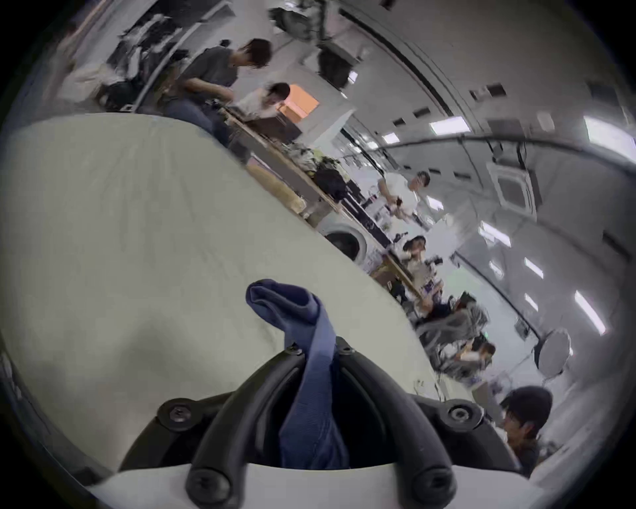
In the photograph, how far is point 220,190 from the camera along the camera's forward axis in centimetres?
54.8

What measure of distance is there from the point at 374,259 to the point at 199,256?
147.1 cm

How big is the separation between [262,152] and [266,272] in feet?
3.049

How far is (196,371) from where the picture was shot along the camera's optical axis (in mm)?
180

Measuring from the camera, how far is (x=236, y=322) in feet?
0.943

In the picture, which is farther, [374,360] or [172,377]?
[374,360]

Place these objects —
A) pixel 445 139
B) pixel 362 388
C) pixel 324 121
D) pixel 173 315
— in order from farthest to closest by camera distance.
pixel 324 121 → pixel 445 139 → pixel 173 315 → pixel 362 388

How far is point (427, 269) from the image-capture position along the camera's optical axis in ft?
5.635

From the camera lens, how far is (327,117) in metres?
4.911

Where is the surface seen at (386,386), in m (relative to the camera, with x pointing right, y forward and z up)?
(0.028, 0.063, -0.055)

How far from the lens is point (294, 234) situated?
31.40 inches

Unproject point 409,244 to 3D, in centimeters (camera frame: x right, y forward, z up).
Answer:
(124.1, 237.6, 14.1)

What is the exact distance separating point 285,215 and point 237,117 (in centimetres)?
71.1

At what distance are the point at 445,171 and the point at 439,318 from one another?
27.748 ft

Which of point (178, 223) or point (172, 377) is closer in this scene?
point (172, 377)

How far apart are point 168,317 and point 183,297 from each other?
0.047 meters

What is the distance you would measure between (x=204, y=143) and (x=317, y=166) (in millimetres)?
798

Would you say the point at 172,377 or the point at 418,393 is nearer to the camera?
the point at 172,377

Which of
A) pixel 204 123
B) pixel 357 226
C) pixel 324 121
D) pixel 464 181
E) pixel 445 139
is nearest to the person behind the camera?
pixel 204 123

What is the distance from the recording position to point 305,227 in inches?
39.40

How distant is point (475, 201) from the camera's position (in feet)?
17.246

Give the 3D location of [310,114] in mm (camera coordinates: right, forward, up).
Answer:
(-241, 4819, 4385)

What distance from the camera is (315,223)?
1.452 meters
